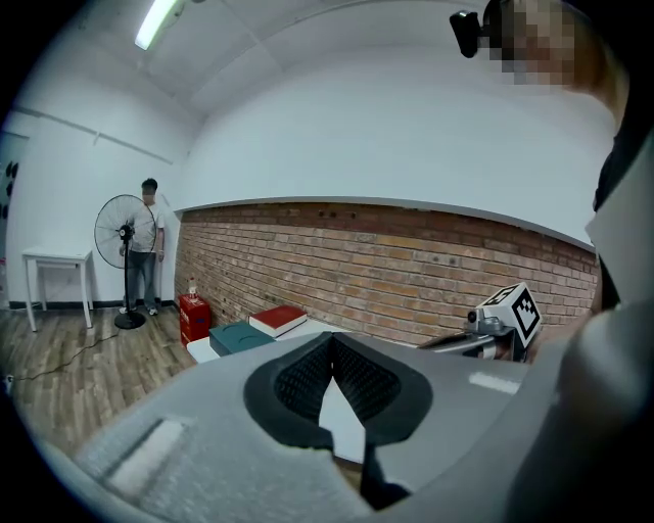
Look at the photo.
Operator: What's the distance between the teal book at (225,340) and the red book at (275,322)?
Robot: 26.5 cm.
